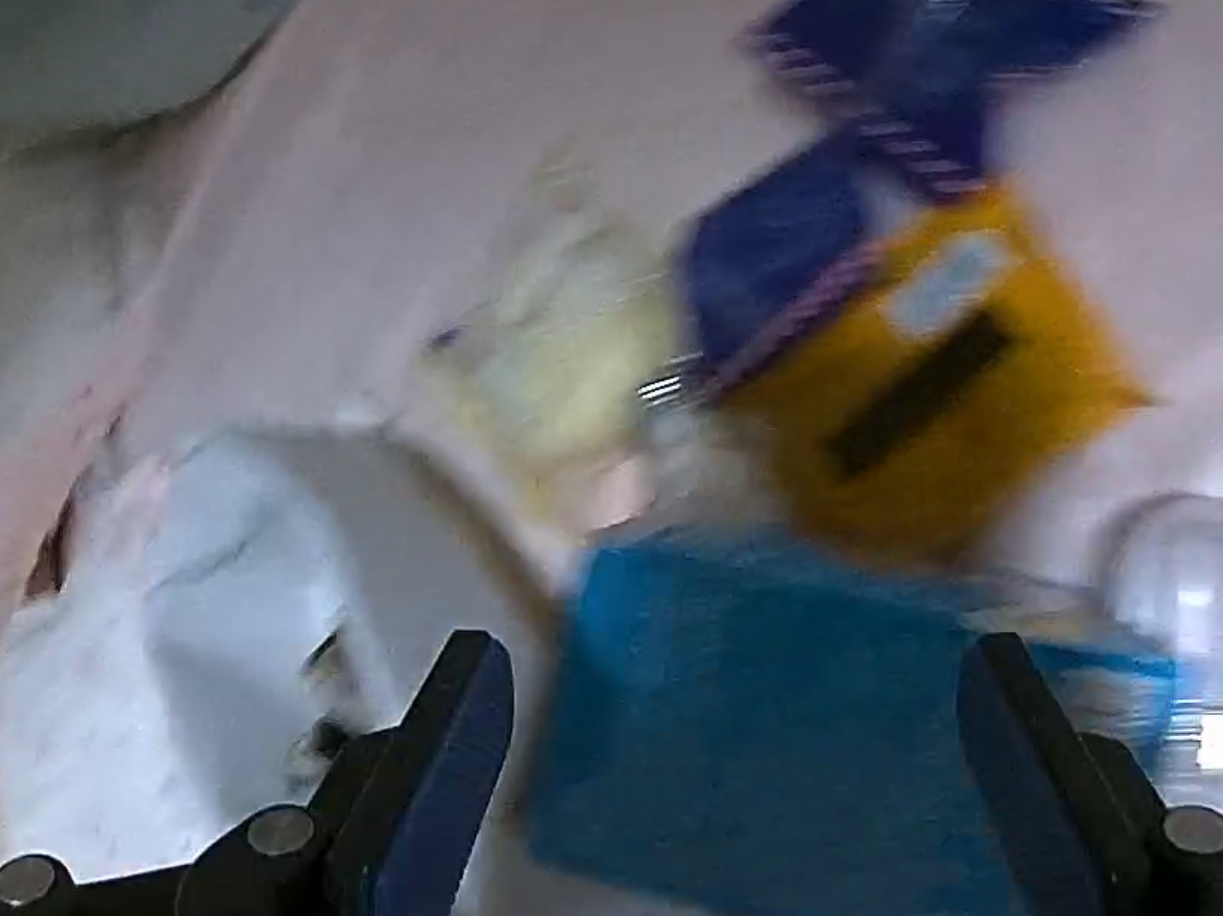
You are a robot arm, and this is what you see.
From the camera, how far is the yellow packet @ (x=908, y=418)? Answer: About 21.3 centimetres
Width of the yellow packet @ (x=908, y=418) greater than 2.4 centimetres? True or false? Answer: True
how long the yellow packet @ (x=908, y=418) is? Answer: About 8.7 centimetres
